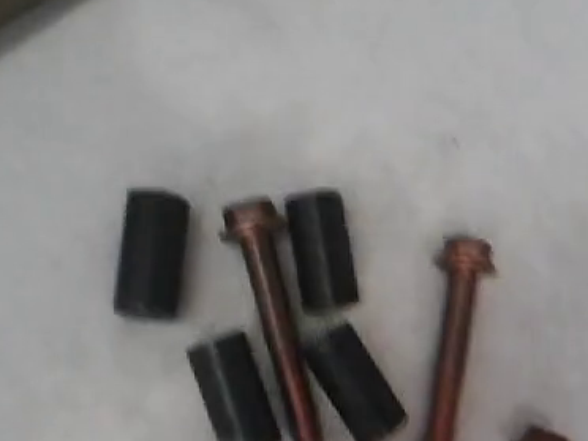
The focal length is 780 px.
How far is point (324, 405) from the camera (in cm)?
23.4
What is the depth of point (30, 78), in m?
0.221
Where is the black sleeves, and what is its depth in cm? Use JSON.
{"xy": [155, 255], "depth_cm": 21.3}
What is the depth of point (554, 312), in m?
0.256
